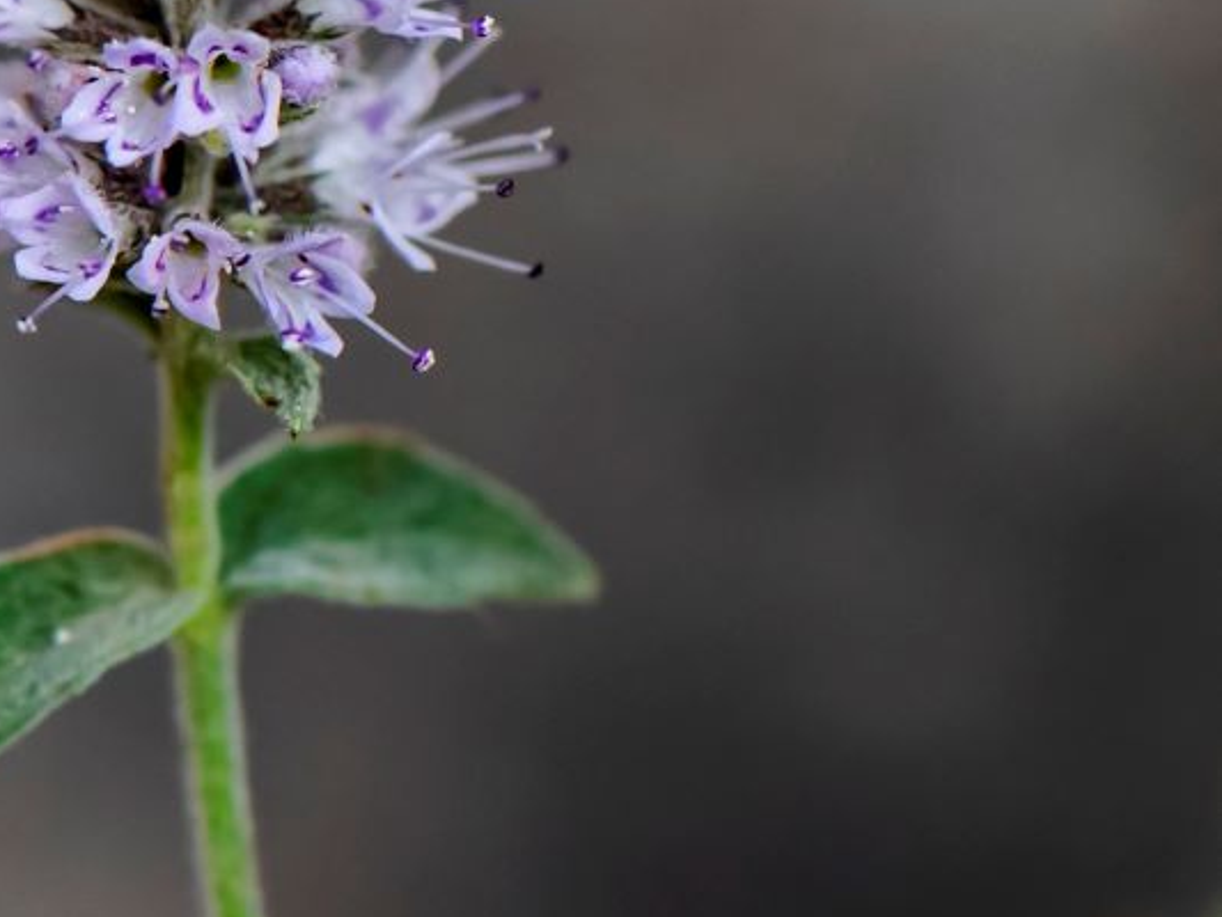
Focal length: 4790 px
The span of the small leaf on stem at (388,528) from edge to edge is 7 millimeters.
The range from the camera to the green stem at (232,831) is 196 millimeters.
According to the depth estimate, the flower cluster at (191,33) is 185 millimeters from the camera.
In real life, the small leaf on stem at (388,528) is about 16 millimeters long.
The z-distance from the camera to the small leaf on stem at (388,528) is 200 millimeters.
